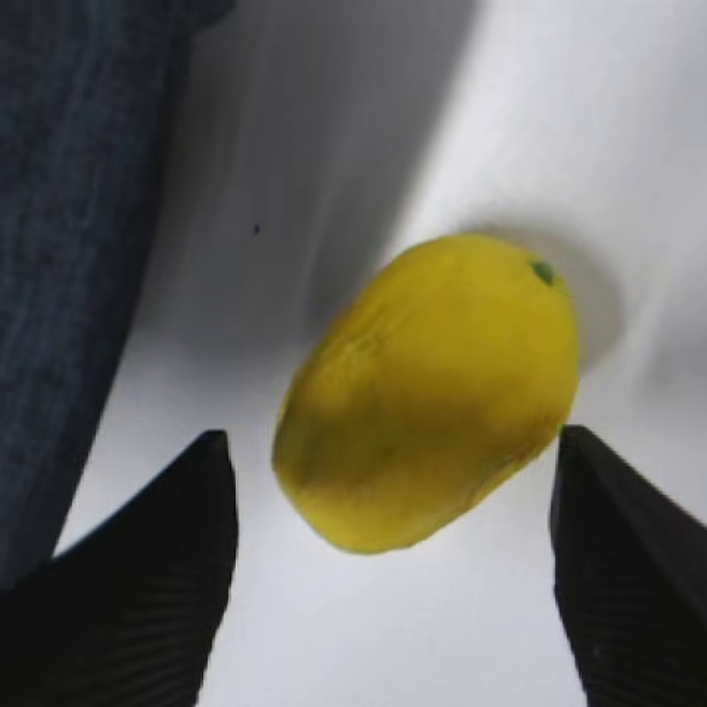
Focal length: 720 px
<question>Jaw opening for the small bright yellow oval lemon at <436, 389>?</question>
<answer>approx. 1.6 in</answer>
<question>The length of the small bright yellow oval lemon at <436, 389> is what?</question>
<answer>approx. 2.5 in</answer>
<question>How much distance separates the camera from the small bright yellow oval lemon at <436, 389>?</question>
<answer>approx. 4.7 in</answer>
